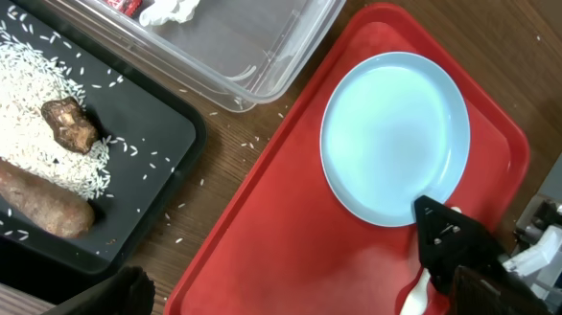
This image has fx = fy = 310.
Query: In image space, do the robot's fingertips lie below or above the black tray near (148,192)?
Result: Below
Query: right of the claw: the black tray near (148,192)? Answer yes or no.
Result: No
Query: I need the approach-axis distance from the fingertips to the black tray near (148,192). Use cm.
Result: 17.4
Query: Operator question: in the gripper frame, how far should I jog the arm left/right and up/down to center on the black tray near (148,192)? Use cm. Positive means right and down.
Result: (-13.9, 6.8)
